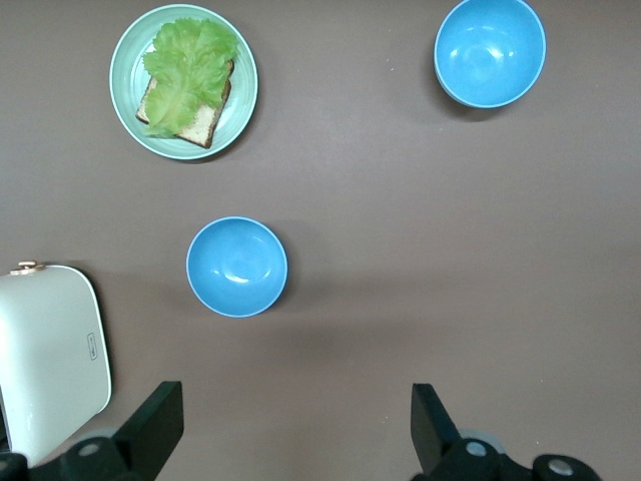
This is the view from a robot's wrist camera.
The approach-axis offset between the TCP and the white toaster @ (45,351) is 0.290 metres.
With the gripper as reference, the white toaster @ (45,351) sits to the left.
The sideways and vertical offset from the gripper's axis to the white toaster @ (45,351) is 0.324 metres left and 0.091 metres down.
